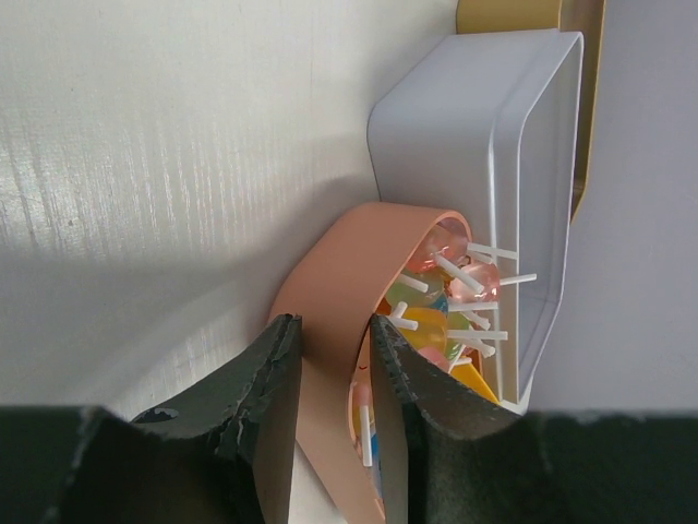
[request] From the surface at [660, 273], how far is the surface at [283, 170]? Report lengths in centimeters. Return JSON.
[reply] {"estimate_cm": 64.6}
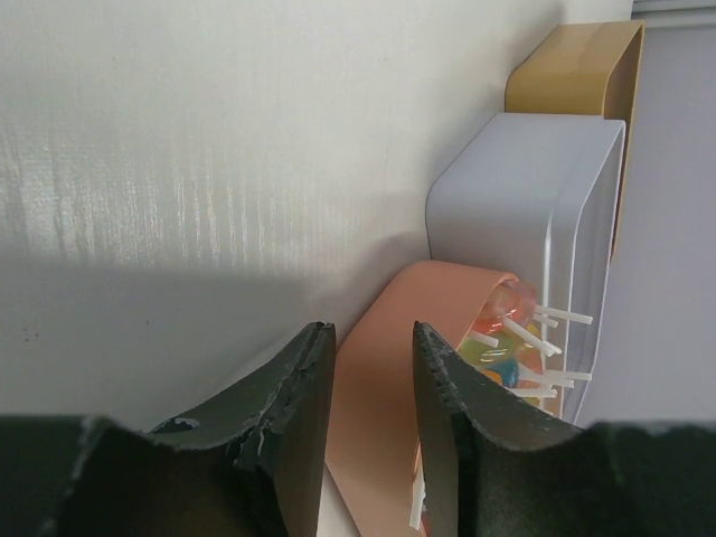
[request] From the surface at [119, 58], how far is the surface at [247, 27]? Report lengths in centimeters. Return JSON.
[reply] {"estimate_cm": 3.6}
